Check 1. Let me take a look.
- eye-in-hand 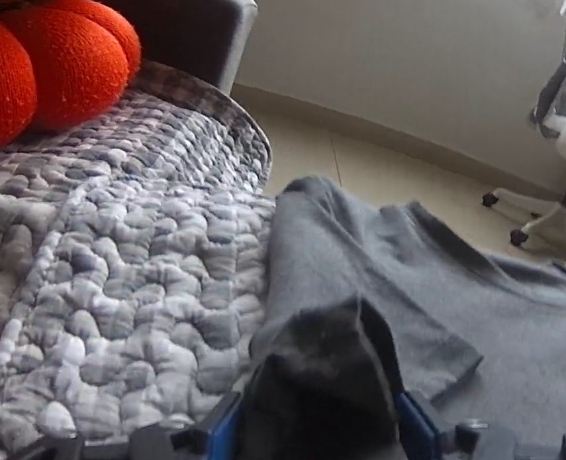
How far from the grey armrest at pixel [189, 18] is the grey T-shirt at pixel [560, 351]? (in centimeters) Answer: 51.8 centimetres.
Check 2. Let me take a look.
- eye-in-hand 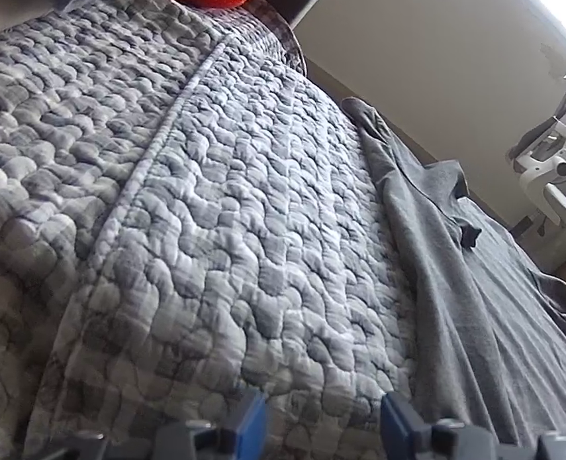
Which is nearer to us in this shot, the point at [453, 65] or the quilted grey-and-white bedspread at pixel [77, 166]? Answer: The quilted grey-and-white bedspread at pixel [77, 166].
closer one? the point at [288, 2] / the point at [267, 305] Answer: The point at [267, 305].
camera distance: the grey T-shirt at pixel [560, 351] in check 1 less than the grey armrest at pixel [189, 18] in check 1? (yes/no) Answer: Yes.
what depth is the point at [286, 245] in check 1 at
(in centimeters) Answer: 25.4 centimetres.
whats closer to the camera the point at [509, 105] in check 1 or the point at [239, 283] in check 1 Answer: The point at [239, 283] in check 1.
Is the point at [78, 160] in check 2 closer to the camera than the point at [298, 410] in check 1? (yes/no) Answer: No.
